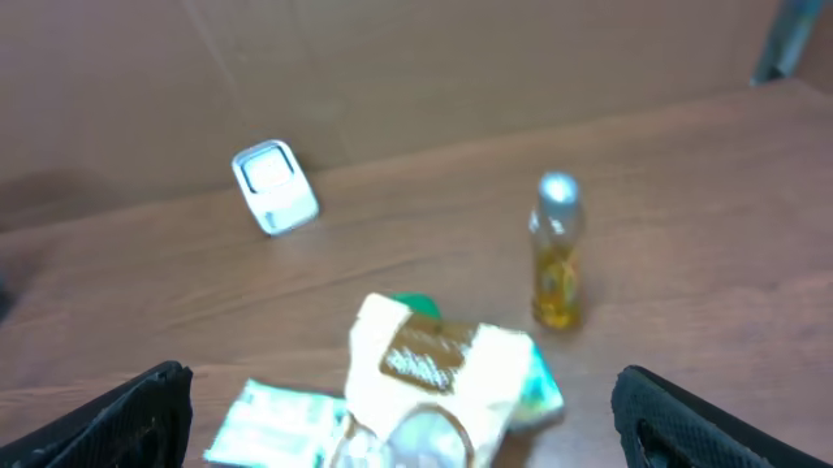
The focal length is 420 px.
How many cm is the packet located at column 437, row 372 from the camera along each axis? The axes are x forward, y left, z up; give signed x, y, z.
31.9, -1.9, -10.6
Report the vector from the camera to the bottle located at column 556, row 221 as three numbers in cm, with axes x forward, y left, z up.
34.9, -11.9, 0.9
